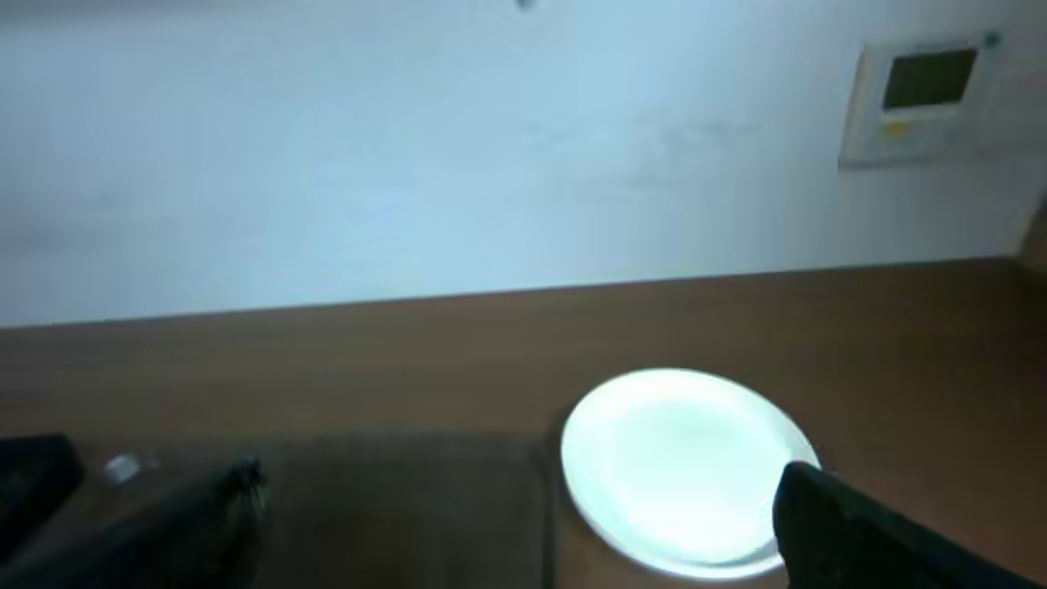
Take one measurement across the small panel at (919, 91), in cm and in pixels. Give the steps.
True size ≈ 12.2 cm
Endpoints: (914, 41), (927, 155)
Size in pixels = √((927 − 914)² + (155 − 41)²) = 115 px
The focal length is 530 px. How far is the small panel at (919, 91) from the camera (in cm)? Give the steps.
Depth = focal length × true size / size in pixels = 530 × 12.2 / 115 = 56.2 cm
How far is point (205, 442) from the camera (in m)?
0.499
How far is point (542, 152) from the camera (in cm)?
60.3
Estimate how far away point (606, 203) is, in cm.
63.1
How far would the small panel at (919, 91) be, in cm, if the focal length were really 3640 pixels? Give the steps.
Depth = focal length × true size / size in pixels = 3640 × 12.2 / 115 = 386.2 cm
